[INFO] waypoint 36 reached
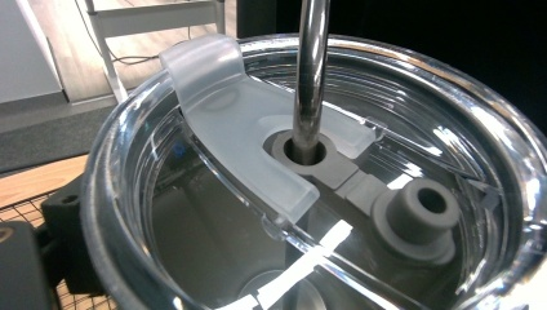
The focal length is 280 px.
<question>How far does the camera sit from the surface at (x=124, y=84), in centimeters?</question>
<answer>170 cm</answer>
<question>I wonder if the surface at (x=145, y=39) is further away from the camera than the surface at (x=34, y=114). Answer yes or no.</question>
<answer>yes</answer>
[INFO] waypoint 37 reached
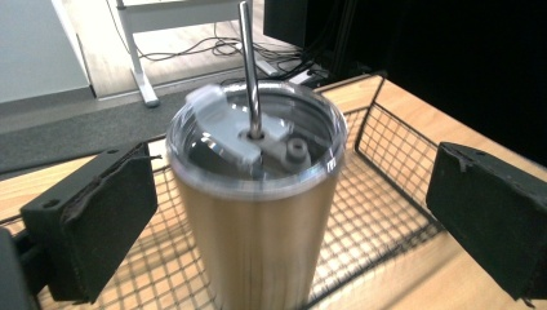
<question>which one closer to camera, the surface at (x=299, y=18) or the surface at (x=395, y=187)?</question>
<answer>the surface at (x=395, y=187)</answer>
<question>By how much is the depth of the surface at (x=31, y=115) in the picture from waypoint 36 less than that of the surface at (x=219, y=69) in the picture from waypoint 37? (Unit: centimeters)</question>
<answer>39 cm</answer>
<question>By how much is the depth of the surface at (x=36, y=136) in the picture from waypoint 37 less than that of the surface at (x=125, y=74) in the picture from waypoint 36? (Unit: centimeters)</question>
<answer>50 cm</answer>
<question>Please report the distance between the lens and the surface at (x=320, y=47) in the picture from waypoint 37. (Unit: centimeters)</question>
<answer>168 cm</answer>
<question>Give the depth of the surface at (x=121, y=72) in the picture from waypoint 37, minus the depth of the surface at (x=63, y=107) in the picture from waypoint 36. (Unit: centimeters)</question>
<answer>23 cm</answer>
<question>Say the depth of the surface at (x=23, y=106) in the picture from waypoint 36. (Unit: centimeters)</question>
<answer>146 cm</answer>
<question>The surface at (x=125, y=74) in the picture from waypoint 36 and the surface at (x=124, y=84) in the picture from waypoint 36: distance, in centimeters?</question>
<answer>12 cm</answer>
